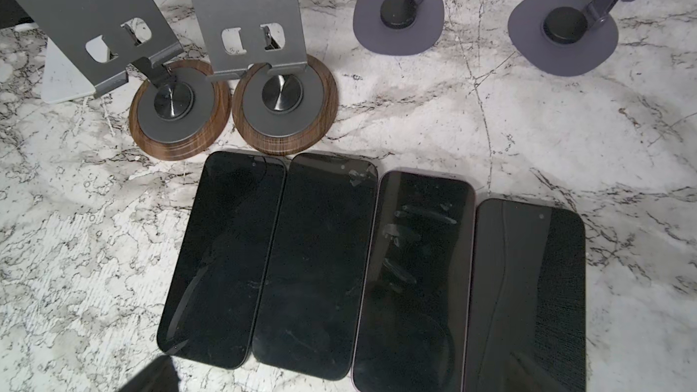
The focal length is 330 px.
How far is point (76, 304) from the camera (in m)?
0.260
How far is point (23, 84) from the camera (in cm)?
33.3
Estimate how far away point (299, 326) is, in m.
0.231
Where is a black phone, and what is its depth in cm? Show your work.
Location: (309, 304)
Edge pixels: (269, 256), (364, 272)
Apparent span = sqrt((364 - 269)^2 + (272 - 256)^2) = 96 px
Physical span ≈ 7.1 cm
Distance from the camera = focal length * physical span / apparent span = 330 * 7.1 / 96 = 24.4 cm
